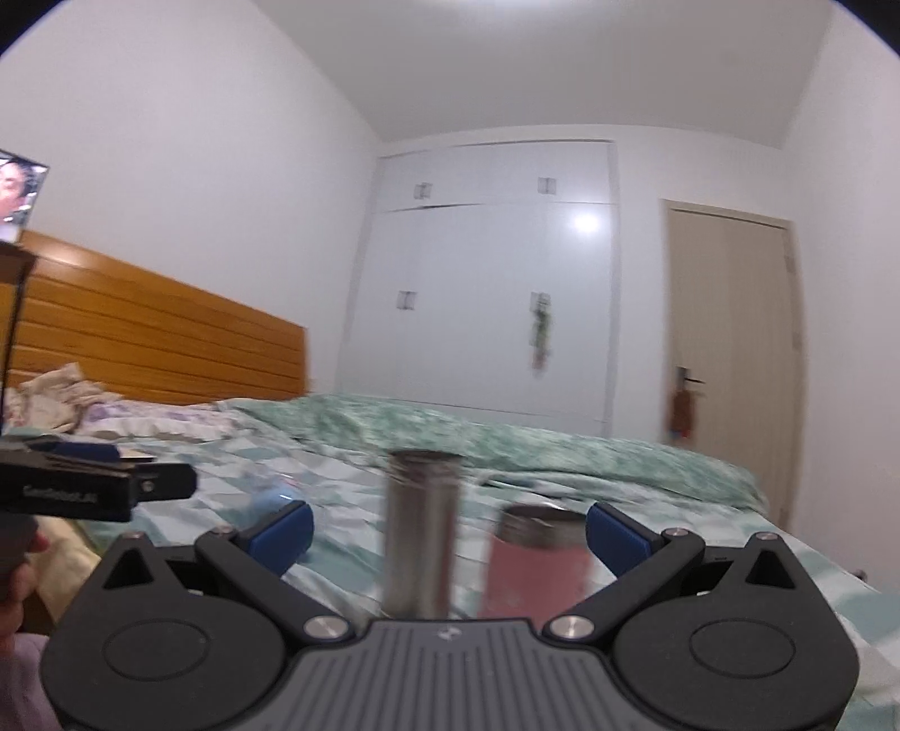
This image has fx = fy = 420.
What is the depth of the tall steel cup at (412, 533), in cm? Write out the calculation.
True size ~ 5.6 cm
Edge pixels: (383, 531), (455, 537)
Size in pixels = sqrt((455 - 383)**2 + (537 - 531)**2) = 72 px
Distance from the camera = focal length * true size / size in pixels = 420 * 5.6 / 72 = 32.7 cm
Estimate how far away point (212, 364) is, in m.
1.664
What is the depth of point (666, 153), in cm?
214.8
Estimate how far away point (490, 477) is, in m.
1.081
